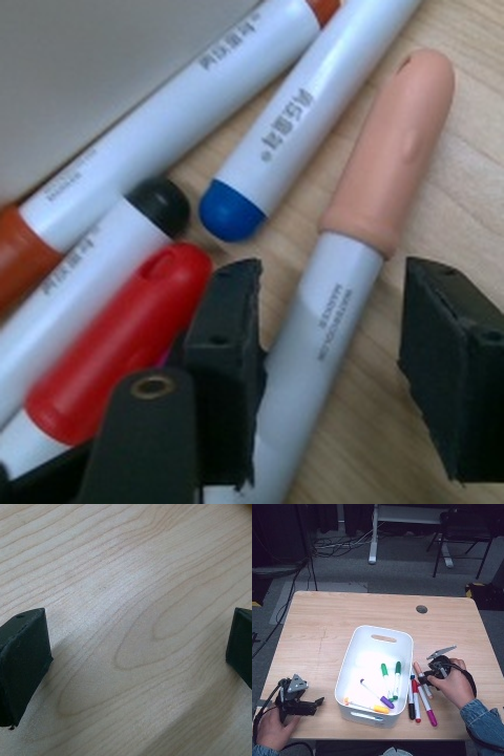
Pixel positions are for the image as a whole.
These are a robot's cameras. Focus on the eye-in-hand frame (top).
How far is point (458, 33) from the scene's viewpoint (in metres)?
0.122

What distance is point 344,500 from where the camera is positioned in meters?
0.102

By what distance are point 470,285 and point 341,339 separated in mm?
29

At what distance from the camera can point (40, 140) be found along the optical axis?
10.9 centimetres

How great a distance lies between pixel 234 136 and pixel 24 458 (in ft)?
0.273

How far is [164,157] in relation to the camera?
11.7 cm

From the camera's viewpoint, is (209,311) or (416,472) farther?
(416,472)

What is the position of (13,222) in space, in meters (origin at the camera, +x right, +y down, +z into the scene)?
(-0.051, -0.006, 0.113)

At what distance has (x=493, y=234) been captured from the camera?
10.9cm

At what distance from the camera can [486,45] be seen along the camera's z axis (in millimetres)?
120

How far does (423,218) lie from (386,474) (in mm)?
56

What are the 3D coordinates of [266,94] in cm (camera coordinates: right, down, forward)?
(0.4, -3.9, 12.5)

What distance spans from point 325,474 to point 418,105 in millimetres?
80

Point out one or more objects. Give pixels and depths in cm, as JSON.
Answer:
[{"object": "peach marker", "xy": [344, 265], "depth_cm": 10.0}]

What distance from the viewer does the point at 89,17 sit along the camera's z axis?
93mm

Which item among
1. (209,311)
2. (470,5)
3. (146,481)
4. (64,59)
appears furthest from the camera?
(470,5)

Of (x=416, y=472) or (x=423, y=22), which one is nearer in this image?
(x=416, y=472)

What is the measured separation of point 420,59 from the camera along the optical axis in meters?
0.108
